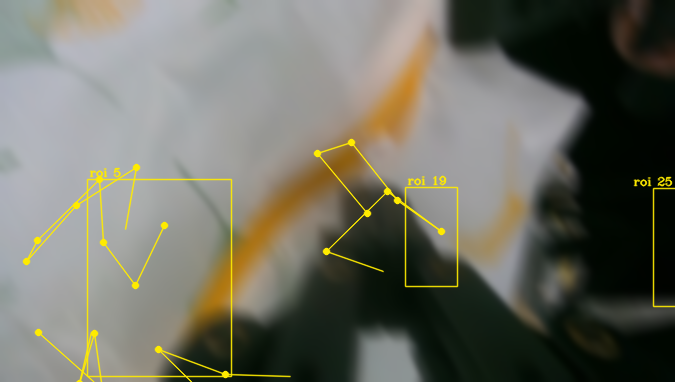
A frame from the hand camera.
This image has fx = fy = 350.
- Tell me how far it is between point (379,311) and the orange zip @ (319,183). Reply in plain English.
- I get 69 millimeters.
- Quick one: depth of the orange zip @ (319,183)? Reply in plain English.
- Roughly 141 millimeters.
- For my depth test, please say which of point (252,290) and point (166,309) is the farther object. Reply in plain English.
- Point (252,290) is further away.
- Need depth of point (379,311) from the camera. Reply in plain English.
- 82 millimeters.
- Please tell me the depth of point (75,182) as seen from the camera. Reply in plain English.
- The depth is 127 millimeters.
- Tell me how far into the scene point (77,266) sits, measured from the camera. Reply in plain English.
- It's roughly 119 millimeters from the lens.
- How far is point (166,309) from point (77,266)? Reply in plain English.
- The distance is about 45 millimeters.
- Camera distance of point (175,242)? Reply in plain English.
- Looks like 107 millimeters.
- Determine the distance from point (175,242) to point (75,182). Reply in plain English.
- About 55 millimeters apart.
